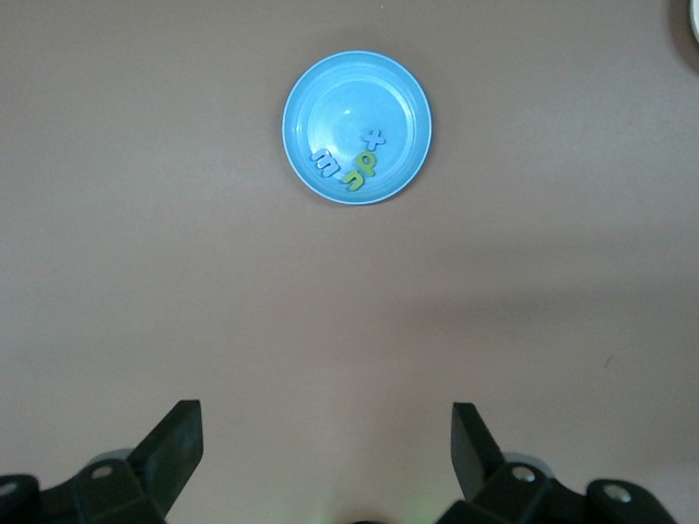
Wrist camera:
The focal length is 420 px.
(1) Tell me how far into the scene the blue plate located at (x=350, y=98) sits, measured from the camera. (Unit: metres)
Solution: I'd estimate 0.579 m.
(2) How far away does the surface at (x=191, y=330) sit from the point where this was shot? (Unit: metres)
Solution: Depth: 0.640 m.
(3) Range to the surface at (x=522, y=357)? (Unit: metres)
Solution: Approximately 0.630 m.
